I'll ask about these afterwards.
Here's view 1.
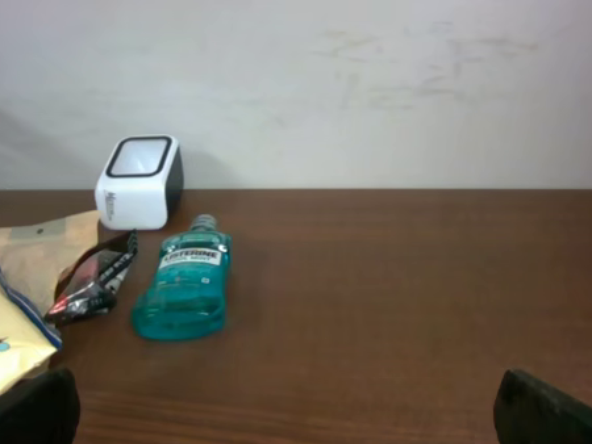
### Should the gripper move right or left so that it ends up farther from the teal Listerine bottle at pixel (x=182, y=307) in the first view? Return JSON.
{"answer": "right"}

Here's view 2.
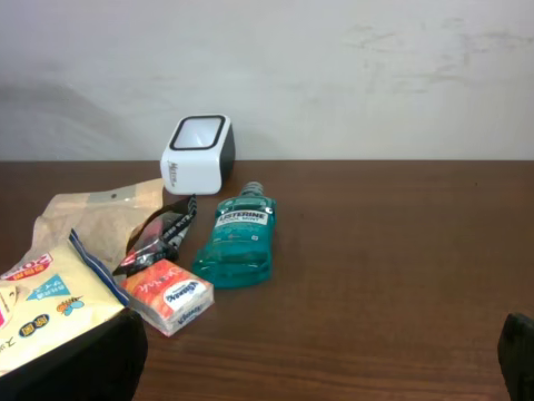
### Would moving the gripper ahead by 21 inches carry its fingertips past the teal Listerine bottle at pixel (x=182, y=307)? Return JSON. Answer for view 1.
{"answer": true}

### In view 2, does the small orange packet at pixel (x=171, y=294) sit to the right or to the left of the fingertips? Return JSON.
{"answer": "left"}

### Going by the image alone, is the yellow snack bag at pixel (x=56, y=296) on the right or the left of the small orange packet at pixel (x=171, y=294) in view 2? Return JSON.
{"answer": "left"}

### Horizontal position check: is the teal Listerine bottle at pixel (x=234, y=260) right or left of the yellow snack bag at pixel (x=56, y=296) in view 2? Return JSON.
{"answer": "right"}

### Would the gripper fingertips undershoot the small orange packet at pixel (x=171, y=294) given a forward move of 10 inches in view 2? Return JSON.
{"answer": false}

